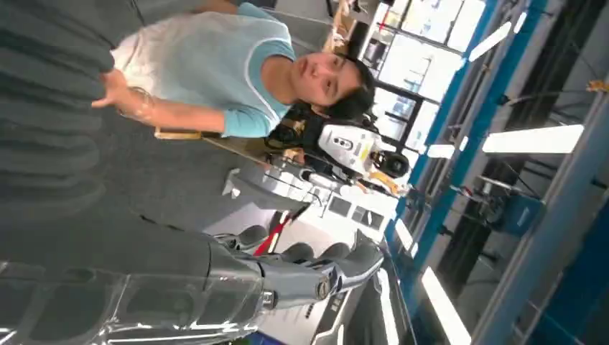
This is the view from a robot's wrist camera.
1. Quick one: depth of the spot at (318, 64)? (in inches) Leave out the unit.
31.1
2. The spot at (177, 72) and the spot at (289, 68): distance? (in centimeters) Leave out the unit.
33.7
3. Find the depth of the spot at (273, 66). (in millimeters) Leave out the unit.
855
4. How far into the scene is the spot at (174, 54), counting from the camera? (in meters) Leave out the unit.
0.894
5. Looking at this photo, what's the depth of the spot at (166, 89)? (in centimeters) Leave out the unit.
93.5
